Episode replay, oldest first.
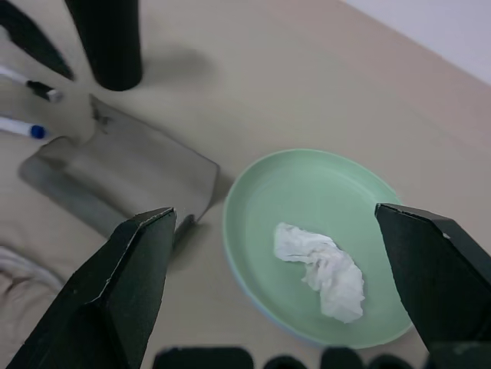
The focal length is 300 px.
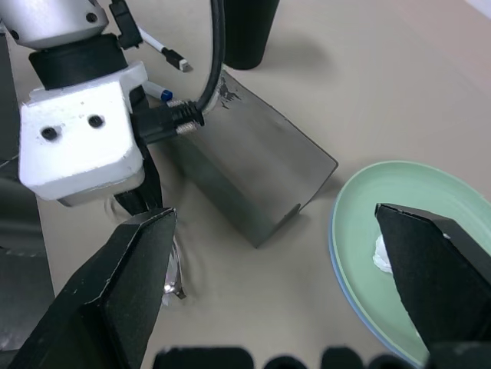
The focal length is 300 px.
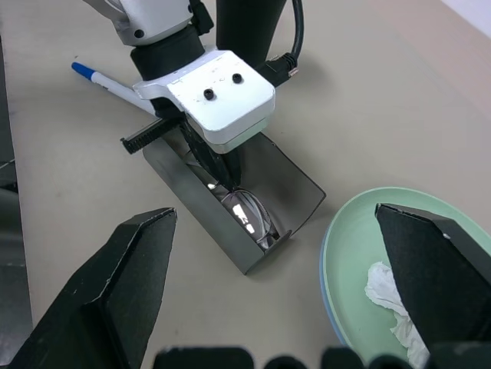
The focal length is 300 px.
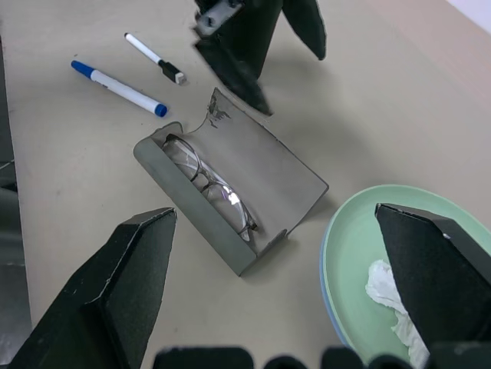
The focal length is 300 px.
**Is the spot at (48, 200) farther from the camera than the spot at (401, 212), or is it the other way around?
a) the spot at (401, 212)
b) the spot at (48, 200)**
b

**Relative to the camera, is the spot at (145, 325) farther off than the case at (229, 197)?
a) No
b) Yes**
a

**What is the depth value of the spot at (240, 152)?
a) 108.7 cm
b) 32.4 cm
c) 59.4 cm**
b

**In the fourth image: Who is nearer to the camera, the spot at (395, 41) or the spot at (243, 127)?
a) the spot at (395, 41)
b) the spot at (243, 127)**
b

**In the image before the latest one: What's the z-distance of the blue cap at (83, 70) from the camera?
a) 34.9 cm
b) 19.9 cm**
a

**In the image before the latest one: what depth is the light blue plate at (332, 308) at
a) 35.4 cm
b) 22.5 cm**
b

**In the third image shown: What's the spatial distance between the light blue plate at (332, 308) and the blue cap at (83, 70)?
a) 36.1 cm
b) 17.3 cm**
a

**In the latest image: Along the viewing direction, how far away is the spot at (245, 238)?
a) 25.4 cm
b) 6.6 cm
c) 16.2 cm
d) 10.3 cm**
a

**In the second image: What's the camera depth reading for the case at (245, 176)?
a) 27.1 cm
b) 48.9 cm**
a

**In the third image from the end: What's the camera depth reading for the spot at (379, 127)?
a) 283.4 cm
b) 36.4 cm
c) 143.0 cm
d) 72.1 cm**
b

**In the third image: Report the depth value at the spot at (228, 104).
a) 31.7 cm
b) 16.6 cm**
b

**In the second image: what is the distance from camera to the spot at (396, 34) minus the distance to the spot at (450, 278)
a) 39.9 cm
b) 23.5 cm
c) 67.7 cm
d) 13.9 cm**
a

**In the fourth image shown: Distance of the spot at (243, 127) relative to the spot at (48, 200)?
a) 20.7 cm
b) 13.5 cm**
a

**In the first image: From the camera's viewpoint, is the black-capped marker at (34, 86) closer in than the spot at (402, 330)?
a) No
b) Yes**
a

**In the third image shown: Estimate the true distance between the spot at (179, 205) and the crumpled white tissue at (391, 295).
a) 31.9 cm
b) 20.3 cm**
b

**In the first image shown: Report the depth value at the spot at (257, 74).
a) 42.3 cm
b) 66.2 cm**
a

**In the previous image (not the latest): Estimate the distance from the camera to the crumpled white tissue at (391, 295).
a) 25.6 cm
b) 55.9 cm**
a

